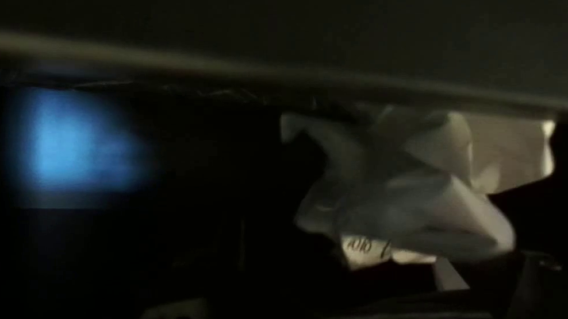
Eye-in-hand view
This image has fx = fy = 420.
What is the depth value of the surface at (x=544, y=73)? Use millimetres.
~63 mm

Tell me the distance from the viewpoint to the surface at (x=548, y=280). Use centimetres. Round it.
~11 cm

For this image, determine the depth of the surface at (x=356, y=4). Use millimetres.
~51 mm

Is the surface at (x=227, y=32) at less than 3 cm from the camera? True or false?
false

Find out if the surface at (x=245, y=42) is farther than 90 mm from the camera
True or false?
false

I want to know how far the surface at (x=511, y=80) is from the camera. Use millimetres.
~61 mm

